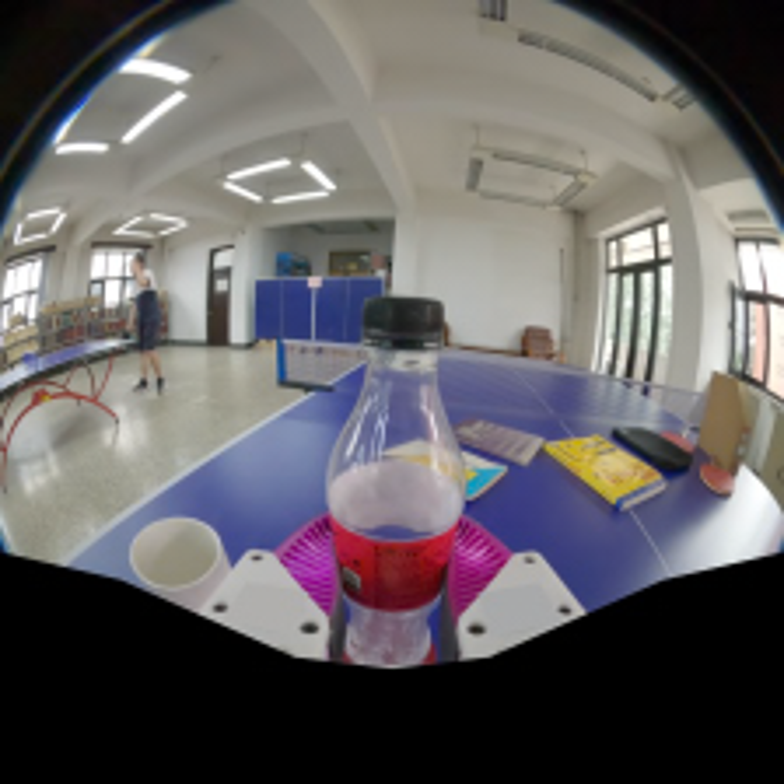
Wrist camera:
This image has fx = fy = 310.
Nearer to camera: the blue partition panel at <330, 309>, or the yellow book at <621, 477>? yellow book
